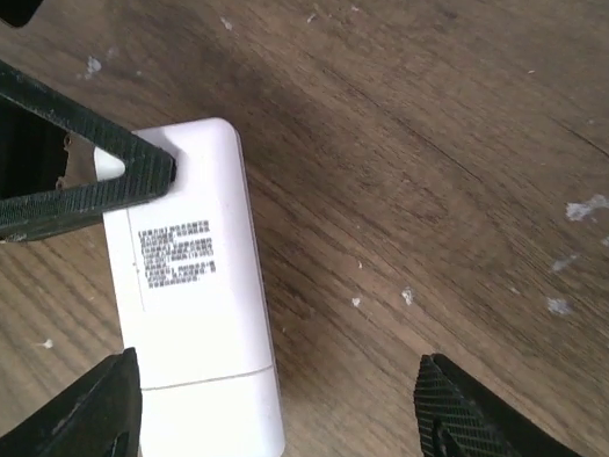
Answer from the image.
Depth to the surface at (169, 328), please. [mm] Digits only.
160
Depth to the surface at (539, 196), please. [mm] Digits only.
209
Depth to the surface at (316, 46), please. [mm] Digits only.
244
Depth to the surface at (20, 348), please. [mm] Digits only.
240
